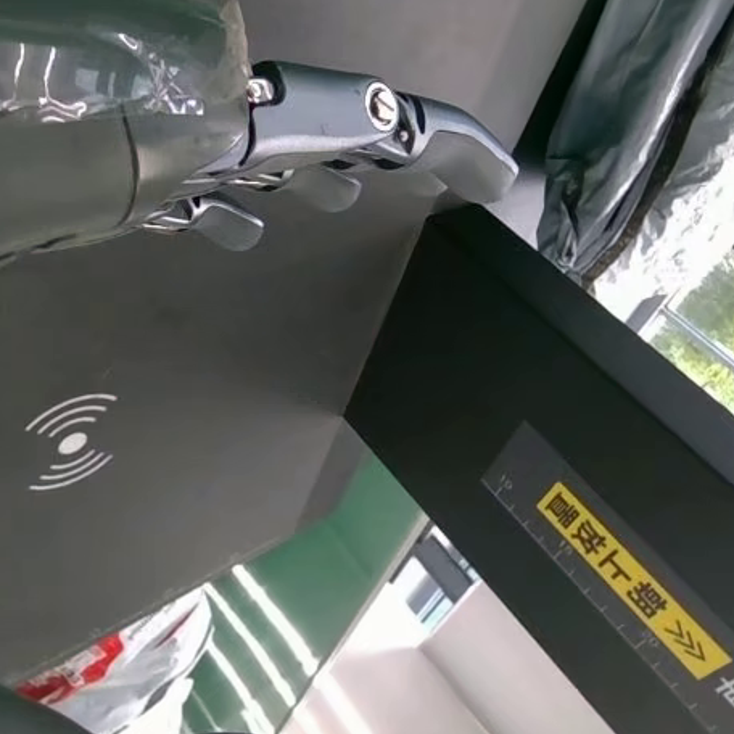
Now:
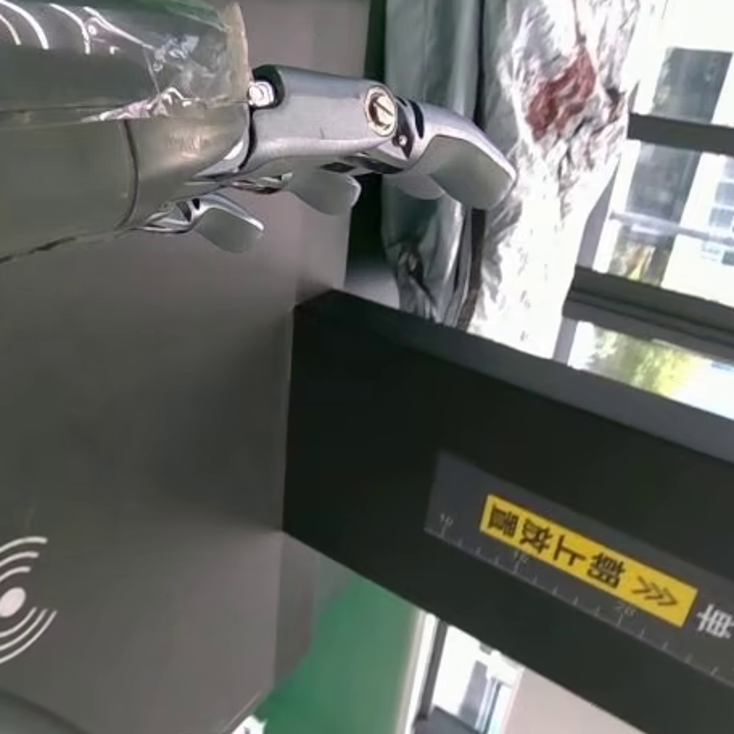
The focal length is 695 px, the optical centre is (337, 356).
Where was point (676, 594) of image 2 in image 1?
[707, 652]
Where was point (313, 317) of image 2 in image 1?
[441, 233]
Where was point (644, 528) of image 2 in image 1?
[705, 585]
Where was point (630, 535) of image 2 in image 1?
[681, 578]
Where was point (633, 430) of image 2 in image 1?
out of view
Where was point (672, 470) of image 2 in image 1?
out of view
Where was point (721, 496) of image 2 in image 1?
out of view
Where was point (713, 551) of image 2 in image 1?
out of view
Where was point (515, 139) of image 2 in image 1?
out of view
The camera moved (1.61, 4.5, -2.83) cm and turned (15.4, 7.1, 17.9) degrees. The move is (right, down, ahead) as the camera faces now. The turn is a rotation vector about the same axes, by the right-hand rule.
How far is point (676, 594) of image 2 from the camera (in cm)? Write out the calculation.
In image 1: (707, 652)
Lens distortion: small
Without the rotation = (707, 652) rotated by (-15.4, -7.1, -17.9) degrees = (751, 739)
Disparity in y = 739 - 594 = 145 px
Pixels from centre = 739 - 356 = 383 px
Depth = (focal length * move down - pixels from centre * move ahead) / disparity = (695 * 4.5 - 383 * (-2.83)) / 145 = (3127.5 - (-1083.89)) / 145 = 4211.39 / 145 = 29.0 cm
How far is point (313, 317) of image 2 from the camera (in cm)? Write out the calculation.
In image 1: (441, 233)
Lens distortion: small
Without the rotation = (441, 233) rotated by (-15.4, -7.1, -17.9) degrees = (341, 407)
Disparity in y = 407 - 317 = 90 px
Pixels from centre = 407 - 356 = 51 px
Depth = (focal length * move down - pixels from centre * move ahead) / disparity = (695 * 4.5 - 51 * (-2.83)) / 90 = (3127.5 - (-144.33)) / 90 = 3271.83 / 90 = 36.4 cm
